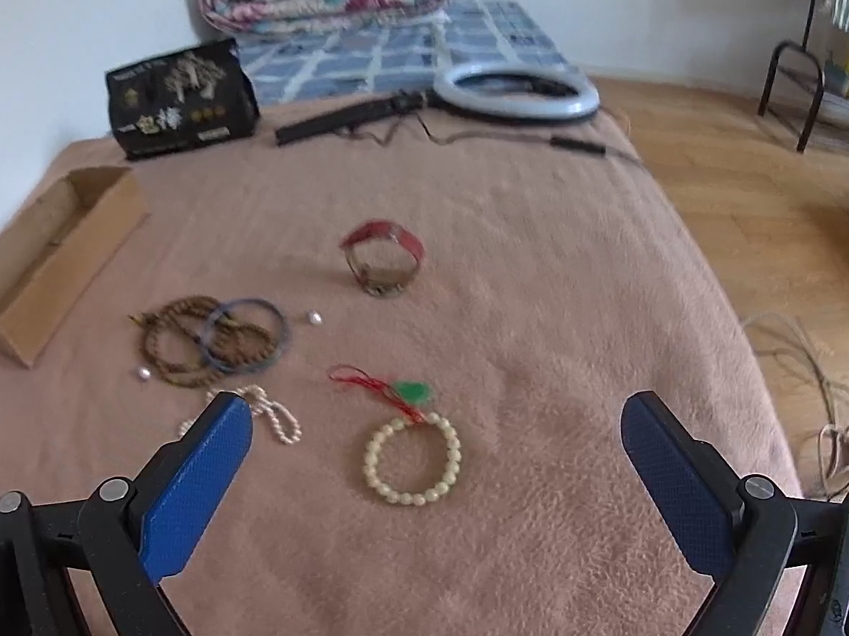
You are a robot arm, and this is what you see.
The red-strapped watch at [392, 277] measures 59 mm across.
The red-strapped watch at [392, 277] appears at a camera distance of 340 mm.
